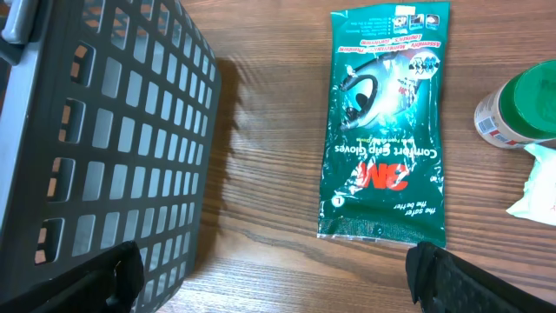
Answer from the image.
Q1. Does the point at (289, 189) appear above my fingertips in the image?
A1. yes

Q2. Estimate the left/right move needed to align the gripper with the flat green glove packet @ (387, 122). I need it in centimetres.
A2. right by 13.0

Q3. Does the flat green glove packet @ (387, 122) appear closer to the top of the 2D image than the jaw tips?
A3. yes

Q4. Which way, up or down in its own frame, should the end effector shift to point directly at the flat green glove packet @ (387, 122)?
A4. down

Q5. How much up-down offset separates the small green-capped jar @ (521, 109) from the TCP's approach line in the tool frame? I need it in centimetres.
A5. up by 0.2

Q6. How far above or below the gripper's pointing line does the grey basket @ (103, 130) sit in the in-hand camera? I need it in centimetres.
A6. up by 0.4

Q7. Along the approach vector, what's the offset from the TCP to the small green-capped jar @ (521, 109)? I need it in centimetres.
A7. 16.7

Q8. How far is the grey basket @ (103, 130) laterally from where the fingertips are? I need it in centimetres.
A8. left by 11.9

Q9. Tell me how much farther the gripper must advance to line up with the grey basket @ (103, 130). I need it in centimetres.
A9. 10.9

